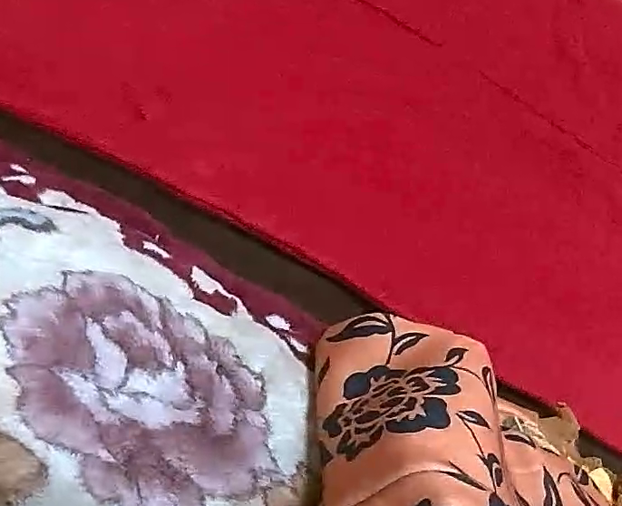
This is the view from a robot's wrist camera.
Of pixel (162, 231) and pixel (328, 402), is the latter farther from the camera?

No.

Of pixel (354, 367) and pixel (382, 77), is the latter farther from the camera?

Yes.

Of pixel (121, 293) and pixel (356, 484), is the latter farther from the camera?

No.

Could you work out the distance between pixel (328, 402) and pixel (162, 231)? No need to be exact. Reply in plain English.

Somewhere around 19 cm.

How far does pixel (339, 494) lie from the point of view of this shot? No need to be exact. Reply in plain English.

It's roughly 22 cm from the lens.

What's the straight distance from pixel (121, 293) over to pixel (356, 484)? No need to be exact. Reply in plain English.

I'd say 16 cm.

